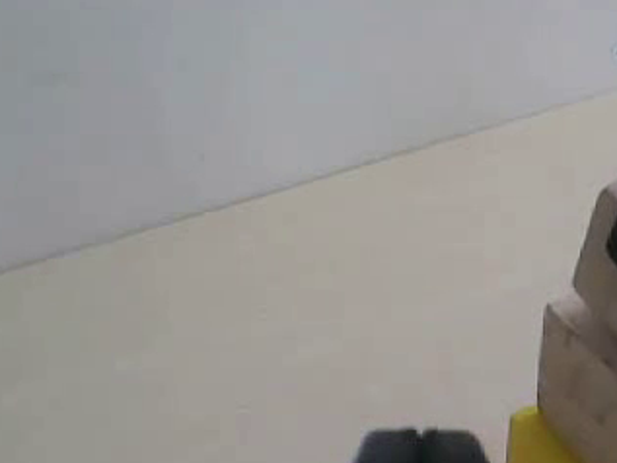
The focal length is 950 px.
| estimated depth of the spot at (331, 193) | 71.3 cm. |
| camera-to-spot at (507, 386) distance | 53.4 cm. |
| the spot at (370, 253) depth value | 64.7 cm. |
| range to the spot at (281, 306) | 61.0 cm. |
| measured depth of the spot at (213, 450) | 51.9 cm. |
